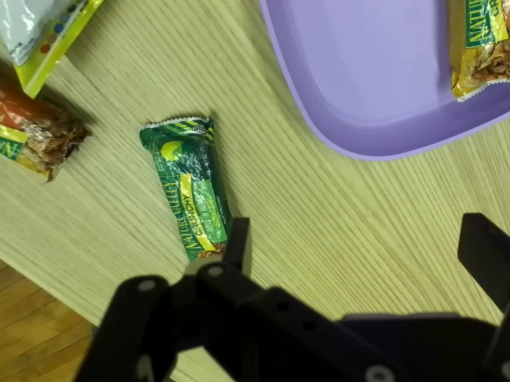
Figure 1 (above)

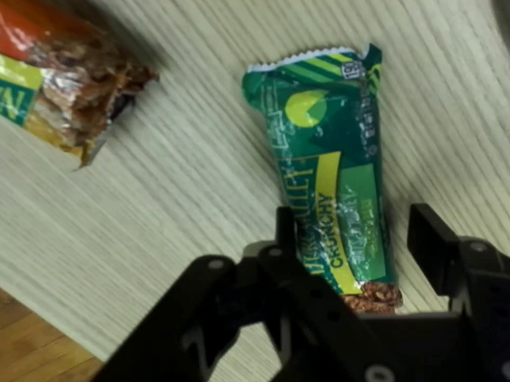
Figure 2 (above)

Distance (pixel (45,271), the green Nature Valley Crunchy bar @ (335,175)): 5.8 inches.
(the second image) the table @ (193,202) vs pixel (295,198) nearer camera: Pixel (295,198).
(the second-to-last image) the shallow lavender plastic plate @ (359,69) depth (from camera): 10.3 inches.
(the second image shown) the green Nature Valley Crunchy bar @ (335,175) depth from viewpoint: 5.8 inches.
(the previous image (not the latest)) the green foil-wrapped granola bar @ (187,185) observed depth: 11.0 inches.
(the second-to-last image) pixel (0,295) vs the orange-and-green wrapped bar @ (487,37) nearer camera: The orange-and-green wrapped bar @ (487,37).
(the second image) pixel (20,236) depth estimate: 7.5 inches.
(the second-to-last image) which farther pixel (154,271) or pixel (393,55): Pixel (154,271).
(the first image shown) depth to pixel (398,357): 3.2 inches.
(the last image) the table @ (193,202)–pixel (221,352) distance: 3.1 inches.
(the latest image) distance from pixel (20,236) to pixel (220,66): 4.9 inches.
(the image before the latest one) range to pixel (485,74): 9.6 inches.
